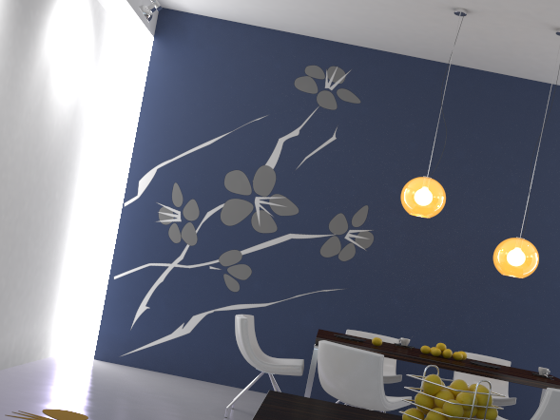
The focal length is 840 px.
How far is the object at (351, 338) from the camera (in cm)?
671.5
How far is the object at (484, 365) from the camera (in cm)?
667.8
